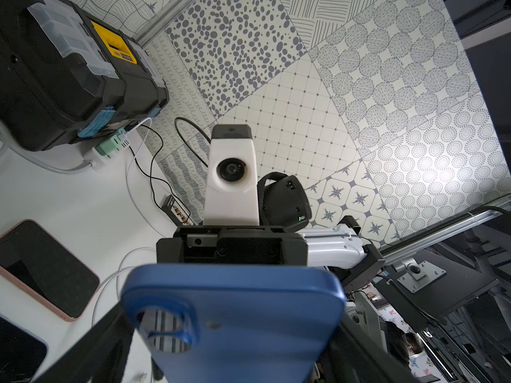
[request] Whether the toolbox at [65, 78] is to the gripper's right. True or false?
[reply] false
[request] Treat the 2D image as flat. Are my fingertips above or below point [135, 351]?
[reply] above
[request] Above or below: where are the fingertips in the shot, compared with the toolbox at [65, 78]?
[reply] below
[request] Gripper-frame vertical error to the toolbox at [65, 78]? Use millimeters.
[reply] 78 up
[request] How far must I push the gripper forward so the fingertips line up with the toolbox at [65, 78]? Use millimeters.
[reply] 300
